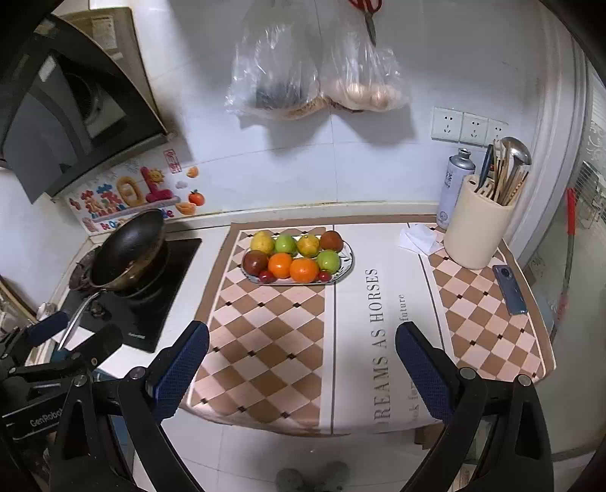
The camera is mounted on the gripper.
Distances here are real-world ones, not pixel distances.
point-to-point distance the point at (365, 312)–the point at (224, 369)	12.5 inches.
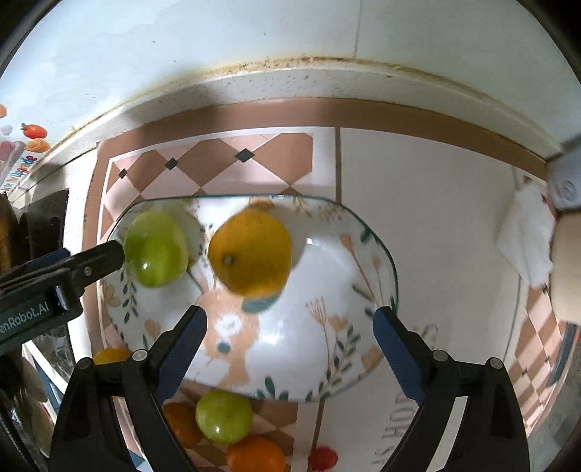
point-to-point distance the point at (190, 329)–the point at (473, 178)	10.3 inches.
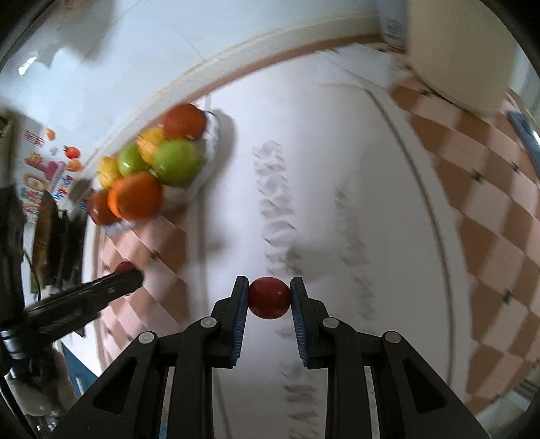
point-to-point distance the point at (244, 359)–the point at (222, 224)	5.4 inches.
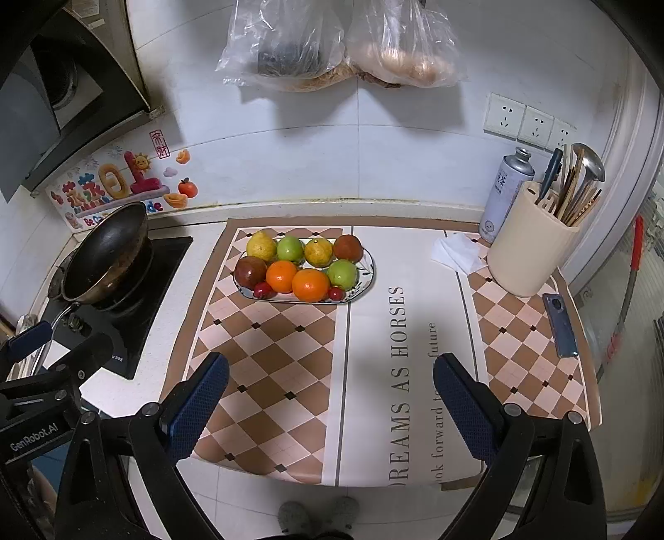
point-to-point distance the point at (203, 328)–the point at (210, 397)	16.3 inches.
